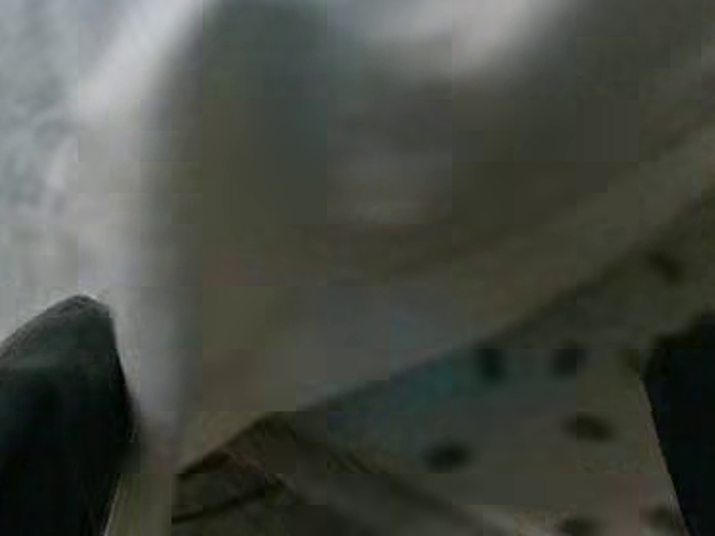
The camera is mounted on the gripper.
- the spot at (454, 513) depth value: 0.121 m
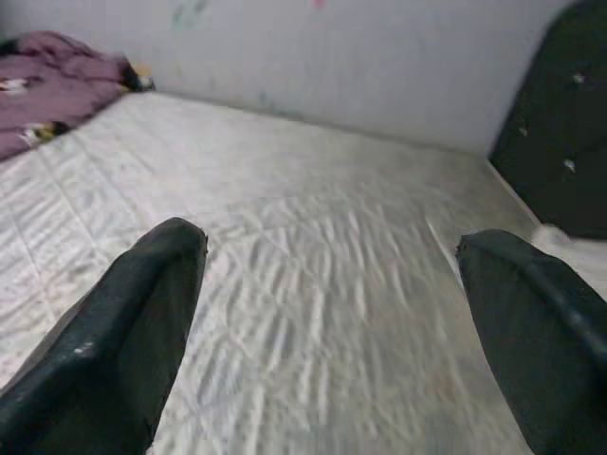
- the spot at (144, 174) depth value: 0.912 m
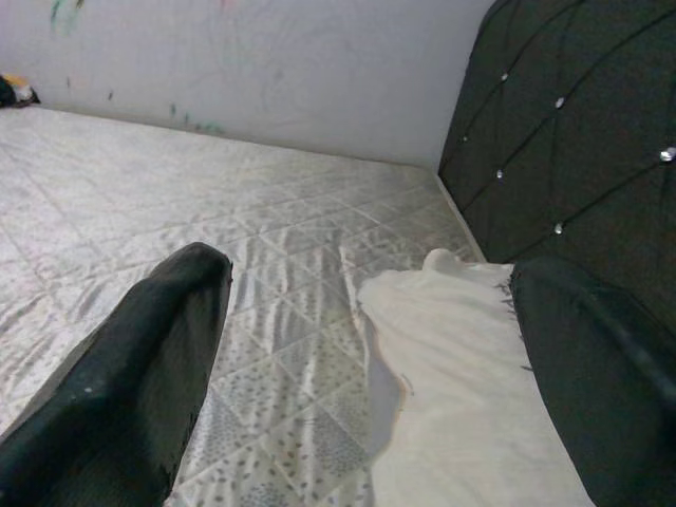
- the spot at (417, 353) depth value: 0.483 m
